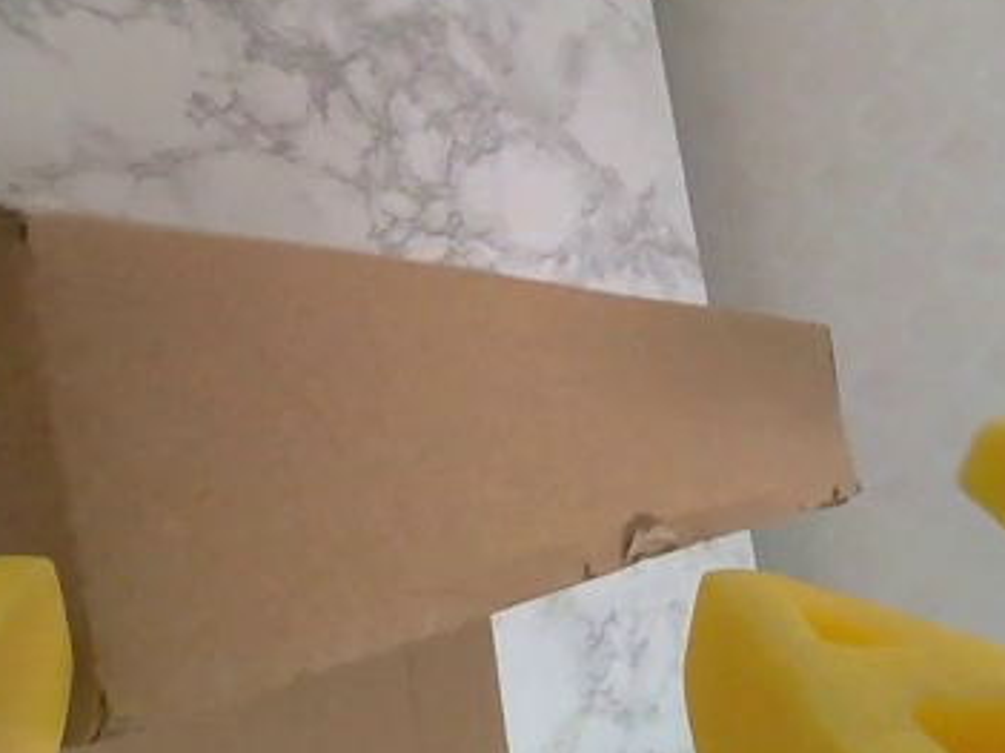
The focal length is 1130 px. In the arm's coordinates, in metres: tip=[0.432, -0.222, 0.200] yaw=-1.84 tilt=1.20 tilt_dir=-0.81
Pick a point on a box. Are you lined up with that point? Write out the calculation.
Box: at (290, 465)
Going straight down, the gripper lands at: (224, 632)
Gap right in the image ≈ 0.010 m
Gap up in the image ≈ 0.018 m
Image right, in the arm's axes = (cos(yaw), sin(yaw)) = (cos(-1.84), sin(-1.84)) = (-0.266, -0.964)
Image up, in the arm's axes = (-sin(yaw), cos(yaw)) = (0.964, -0.266)
Move = gap right × image right + gap up × image up = 0.010 × (-0.266, -0.964) + 0.018 × (0.964, -0.266) = (0.015, -0.014) m
Goal = tip + move = (0.432, -0.222) + (0.015, -0.014) = (0.447, -0.236) m
Distance to move = √(0.015² + (-0.014)²) = 0.021 m
Lined up (within 0.02 m)? 0.021 ≥ 0.02, so no
